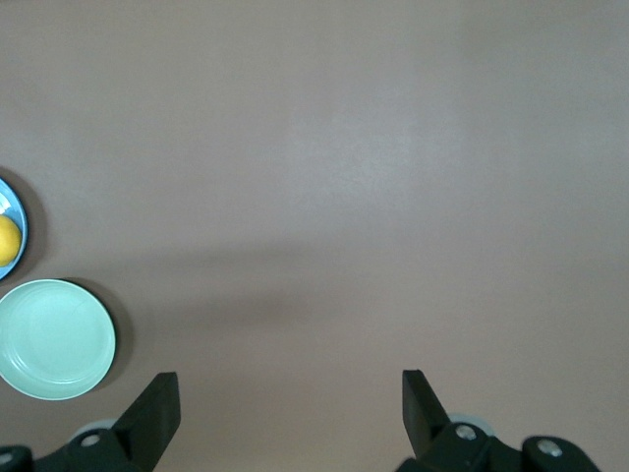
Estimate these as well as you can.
Prompt: hey which is further back, the surface at (176, 389) or the surface at (478, 62)
Use a full sentence.
Response: Of the two, the surface at (176, 389) and the surface at (478, 62), the farther is the surface at (478, 62).

Prompt: Camera distance of the lemon seen at (9, 239)? Use a full sentence.
Response: The lemon seen at (9, 239) appears at a camera distance of 0.566 m.

Prompt: What is the distance between the camera and the surface at (266, 194)? Use a full sentence.
Response: The depth of the surface at (266, 194) is 0.606 m.

